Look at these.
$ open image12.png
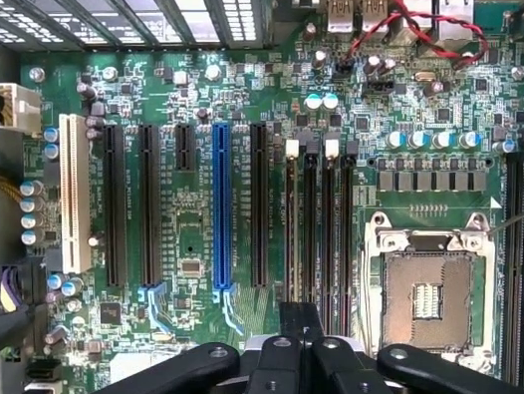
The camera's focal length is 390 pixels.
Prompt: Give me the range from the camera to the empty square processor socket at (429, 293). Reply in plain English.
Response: Approximately 0.22 metres.

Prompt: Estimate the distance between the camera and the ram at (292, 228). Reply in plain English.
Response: It's about 0.22 metres away.

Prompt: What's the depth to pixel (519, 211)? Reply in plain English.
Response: The depth is 0.22 metres.

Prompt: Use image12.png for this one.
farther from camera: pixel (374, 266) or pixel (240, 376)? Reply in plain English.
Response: The farther one is pixel (374, 266).

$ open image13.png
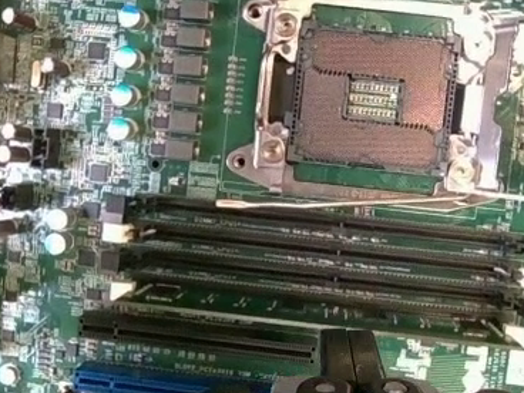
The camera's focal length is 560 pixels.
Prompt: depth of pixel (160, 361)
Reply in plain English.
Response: It's about 0.22 metres away.

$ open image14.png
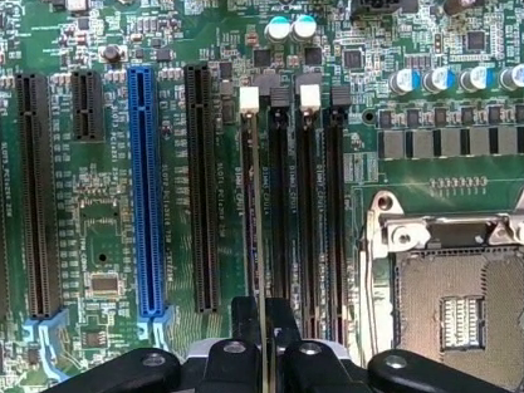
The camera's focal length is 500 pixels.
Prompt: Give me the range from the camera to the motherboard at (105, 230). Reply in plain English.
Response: About 0.19 metres from the camera.

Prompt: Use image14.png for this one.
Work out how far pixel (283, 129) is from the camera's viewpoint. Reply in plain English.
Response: Its depth is about 0.18 metres.

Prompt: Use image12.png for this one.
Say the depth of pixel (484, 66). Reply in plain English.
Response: Somewhere near 0.22 metres.

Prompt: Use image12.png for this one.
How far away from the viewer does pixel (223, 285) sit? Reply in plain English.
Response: I'd say 0.21 metres.

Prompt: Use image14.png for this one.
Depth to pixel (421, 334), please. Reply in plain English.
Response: 0.19 metres from the camera.

